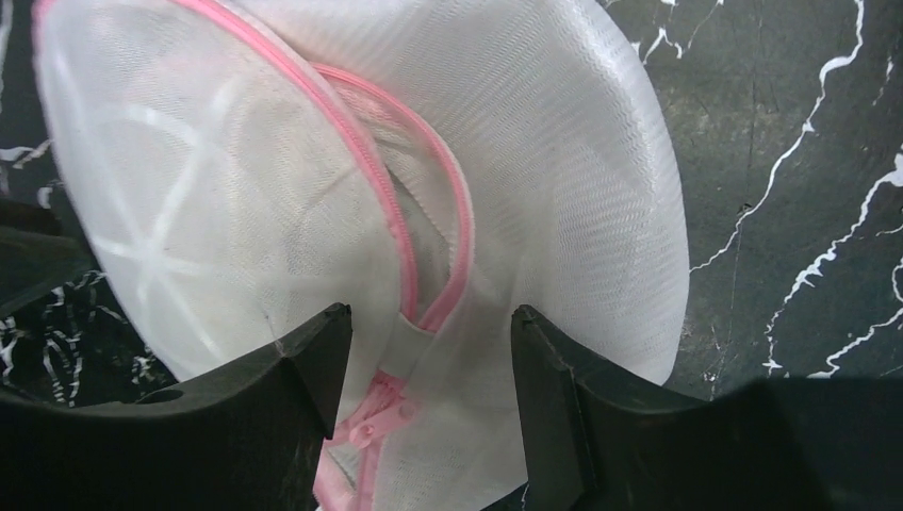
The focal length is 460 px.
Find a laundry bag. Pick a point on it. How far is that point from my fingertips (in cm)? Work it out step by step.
Where the fingertips would meet: pixel (427, 315), depth ≈ 14.9 cm
Laundry bag: pixel (396, 157), depth ≈ 13.4 cm
Forward = object depth - fingertip depth = 13.4 - 14.9 = -1.5 cm
Right of the fingertips ≈ -0.8 cm
Down from the fingertips ≈ -4.8 cm
Straight-line distance = sqrt(forward^2 + right^2 + down^2) = sqrt((-1.5)^2 + (-0.8)^2 + (-4.8)^2) = 5.1 cm
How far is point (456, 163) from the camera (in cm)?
13.1
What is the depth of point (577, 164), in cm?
11.9
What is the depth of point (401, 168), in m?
0.135
